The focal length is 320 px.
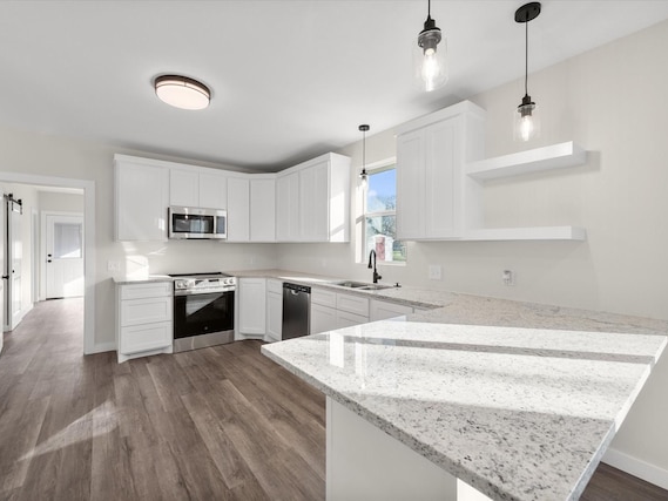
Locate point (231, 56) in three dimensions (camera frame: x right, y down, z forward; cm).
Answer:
(-70, -131, 214)

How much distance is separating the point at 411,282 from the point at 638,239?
169 centimetres

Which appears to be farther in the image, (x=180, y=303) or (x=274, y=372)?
(x=180, y=303)

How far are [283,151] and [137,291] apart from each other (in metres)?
2.48

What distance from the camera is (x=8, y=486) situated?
169cm

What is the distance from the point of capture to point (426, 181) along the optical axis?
8.83ft

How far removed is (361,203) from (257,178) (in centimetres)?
180

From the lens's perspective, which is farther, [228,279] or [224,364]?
[228,279]

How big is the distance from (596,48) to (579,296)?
1597 millimetres

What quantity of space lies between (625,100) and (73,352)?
5.71m

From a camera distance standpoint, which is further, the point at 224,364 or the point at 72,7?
the point at 224,364

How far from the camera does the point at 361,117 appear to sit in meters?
3.15

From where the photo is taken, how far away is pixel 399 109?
2951 millimetres

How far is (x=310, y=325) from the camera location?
3483mm

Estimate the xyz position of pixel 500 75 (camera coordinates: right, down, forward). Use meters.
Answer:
(1.24, -1.30, 2.39)

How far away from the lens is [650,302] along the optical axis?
1.86 m

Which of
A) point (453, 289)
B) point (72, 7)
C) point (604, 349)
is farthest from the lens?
point (453, 289)

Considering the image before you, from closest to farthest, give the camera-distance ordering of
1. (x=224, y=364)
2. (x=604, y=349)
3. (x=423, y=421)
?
(x=423, y=421), (x=604, y=349), (x=224, y=364)

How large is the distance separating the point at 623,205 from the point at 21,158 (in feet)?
18.0

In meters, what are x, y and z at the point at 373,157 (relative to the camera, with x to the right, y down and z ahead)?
(0.45, -1.06, 3.65)

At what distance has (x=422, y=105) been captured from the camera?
9.34 feet

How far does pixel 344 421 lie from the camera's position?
1077 mm

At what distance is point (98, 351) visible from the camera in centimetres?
381
